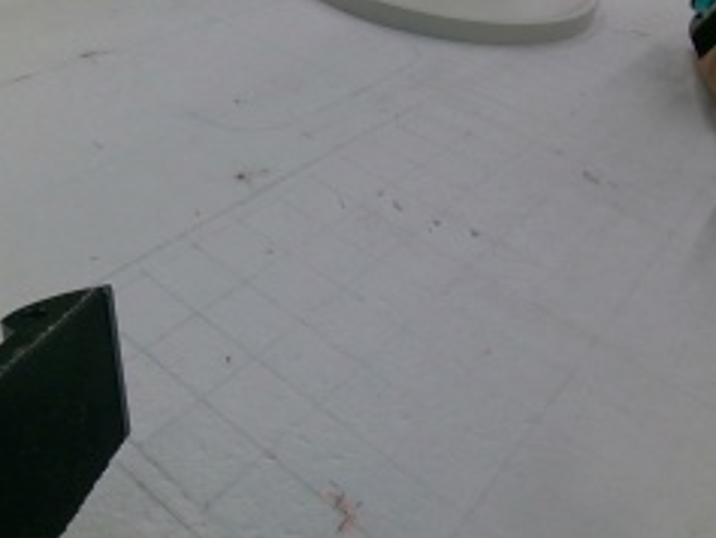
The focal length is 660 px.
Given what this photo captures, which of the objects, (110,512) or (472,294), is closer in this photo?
(110,512)

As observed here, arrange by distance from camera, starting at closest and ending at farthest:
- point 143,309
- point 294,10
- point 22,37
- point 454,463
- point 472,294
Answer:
point 454,463, point 143,309, point 472,294, point 22,37, point 294,10

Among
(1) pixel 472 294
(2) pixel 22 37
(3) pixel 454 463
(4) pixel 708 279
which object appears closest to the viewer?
(3) pixel 454 463

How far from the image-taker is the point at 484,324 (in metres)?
0.206

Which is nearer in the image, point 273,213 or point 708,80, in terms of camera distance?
point 273,213

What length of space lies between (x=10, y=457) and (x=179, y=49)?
292 millimetres

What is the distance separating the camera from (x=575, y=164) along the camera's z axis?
11.38 inches

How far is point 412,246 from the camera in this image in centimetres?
23.1

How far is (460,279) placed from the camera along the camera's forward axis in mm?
220

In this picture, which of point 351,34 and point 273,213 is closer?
point 273,213

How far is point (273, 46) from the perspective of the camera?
0.340 m

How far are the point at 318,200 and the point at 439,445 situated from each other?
10.9 cm

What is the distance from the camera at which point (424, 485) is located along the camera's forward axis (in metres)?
0.160

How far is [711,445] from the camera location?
0.594 ft

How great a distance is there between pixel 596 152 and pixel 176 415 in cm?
22.5

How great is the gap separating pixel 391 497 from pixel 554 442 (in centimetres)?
4.9

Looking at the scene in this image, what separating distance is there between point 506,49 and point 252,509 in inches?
12.20

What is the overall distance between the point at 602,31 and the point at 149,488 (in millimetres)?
400

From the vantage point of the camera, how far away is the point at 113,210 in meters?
0.225

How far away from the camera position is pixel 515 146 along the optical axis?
0.294 metres

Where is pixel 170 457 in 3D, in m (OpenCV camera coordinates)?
(-0.045, 0.045, 0.157)

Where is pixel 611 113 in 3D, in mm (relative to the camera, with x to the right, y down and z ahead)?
(130, -79, 335)

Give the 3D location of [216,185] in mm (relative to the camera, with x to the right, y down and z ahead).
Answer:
(-52, -30, 243)
